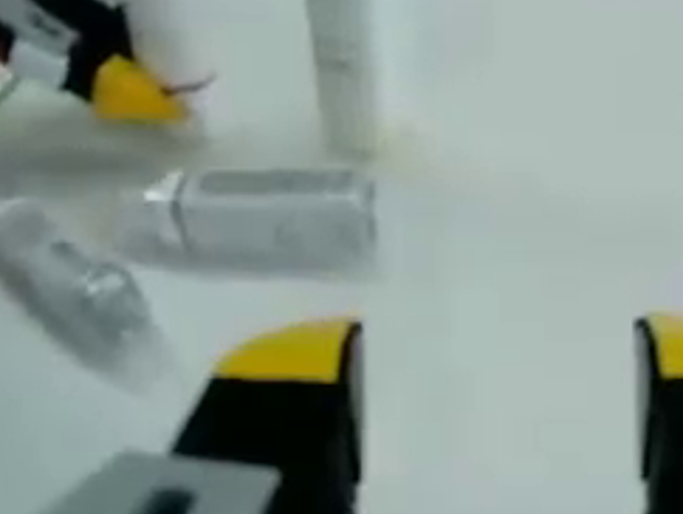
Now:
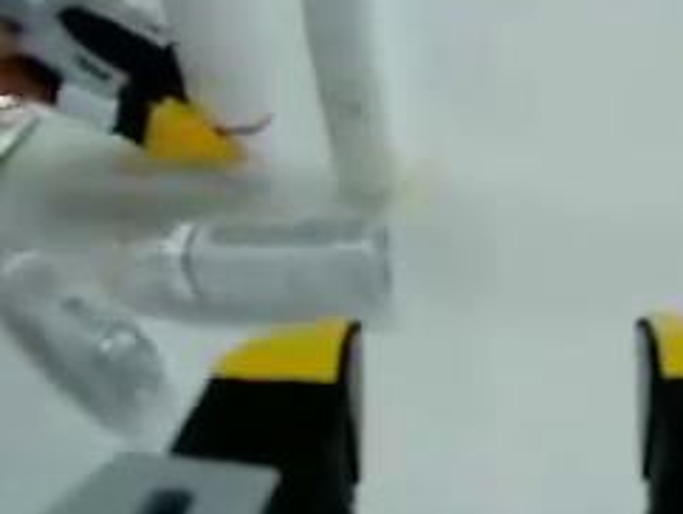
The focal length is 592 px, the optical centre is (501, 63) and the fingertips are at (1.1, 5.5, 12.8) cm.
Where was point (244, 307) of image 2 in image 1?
[232, 256]
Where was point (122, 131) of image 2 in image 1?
[71, 87]
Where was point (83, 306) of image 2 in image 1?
[71, 250]
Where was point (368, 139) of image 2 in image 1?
[357, 97]
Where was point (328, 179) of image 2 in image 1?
[317, 133]
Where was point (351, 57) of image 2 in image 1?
[347, 17]
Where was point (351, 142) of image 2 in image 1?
[338, 99]
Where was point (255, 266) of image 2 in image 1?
[243, 216]
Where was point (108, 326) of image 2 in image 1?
[96, 268]
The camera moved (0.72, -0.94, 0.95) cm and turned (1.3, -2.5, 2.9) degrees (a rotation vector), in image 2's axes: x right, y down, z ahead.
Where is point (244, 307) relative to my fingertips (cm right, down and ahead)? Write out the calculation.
Same point in image 1: (232, 256)
Lens distortion: too large to triangulate
Depth by eye ≈ 22.2 cm
Right of the camera ≈ -11.1 cm
Down from the camera ≈ 10.5 cm
Offset = (right, down, depth) − fingertips = (-11.1, 10.5, 22.2) − (1.1, 5.5, 12.8) = (-12.2, 5.0, 9.4) cm
Would the fingertips close on that exact spot? no
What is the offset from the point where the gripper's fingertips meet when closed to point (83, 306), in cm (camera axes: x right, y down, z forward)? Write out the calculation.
Same point in image 1: (71, 250)
Lens distortion: too large to triangulate
Depth by eye ≈ 17.0 cm
Right of the camera ≈ -16.0 cm
Down from the camera ≈ 9.3 cm
Offset = (right, down, depth) − fingertips = (-16.0, 9.3, 17.0) − (1.1, 5.5, 12.8) = (-17.1, 3.8, 4.2) cm
Would the fingertips close on that exact spot? no
